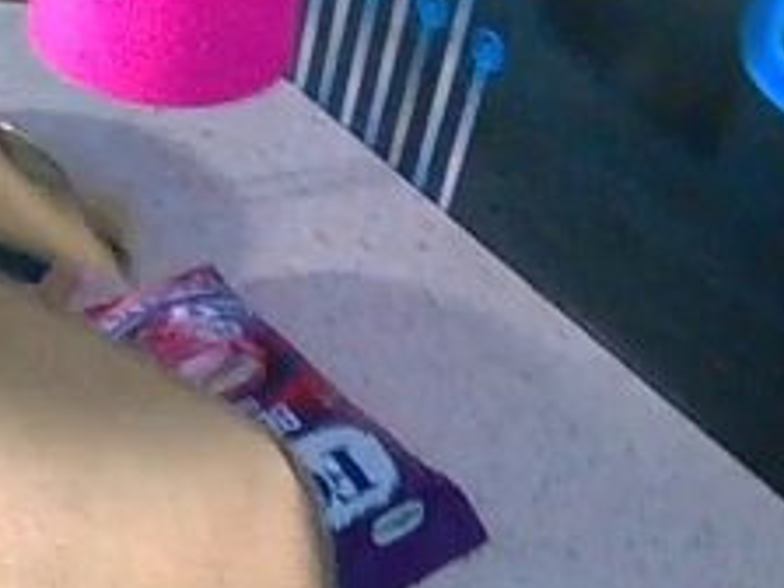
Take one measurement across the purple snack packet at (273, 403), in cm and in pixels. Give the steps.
True size ≈ 14.9 cm
Endpoints: (172, 282), (422, 580)
Size in the image = √((422 − 172)² + (580 − 282)²) = 389 px
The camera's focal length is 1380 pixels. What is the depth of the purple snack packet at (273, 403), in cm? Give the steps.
Depth = focal length × true size ÷ size in the image = 1380 × 14.9 ÷ 389 = 52.9 cm
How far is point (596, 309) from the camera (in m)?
0.595
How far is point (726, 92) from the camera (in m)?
0.508
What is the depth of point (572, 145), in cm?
57.2
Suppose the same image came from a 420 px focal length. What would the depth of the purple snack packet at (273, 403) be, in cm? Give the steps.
Depth = focal length × true size ÷ size in the image = 420 × 14.9 ÷ 389 = 16.1 cm
